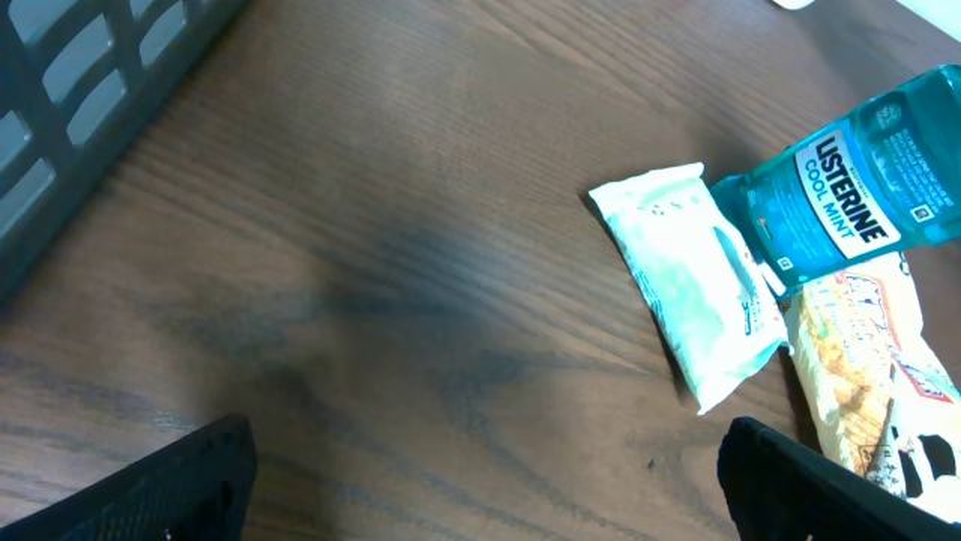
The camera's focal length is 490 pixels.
- How far must the end effector travel sideways and vertically to aim directly at the teal mouthwash bottle seen at (852, 197)?
(a) 171 mm right, 5 mm up
(b) 171 mm left, 5 mm up
- (a) 171 mm right, 5 mm up
- Current distance from fingertips to the white wipes pack seen at (685, 253)?
(a) 102 mm
(b) 57 mm
(c) 327 mm
(d) 182 mm
- (d) 182 mm
- Along the gripper's forward direction, how far do the fingertips have left to the teal mouthwash bottle seen at (852, 197)?
(a) 145 mm
(b) 230 mm
(c) 91 mm
- (a) 145 mm
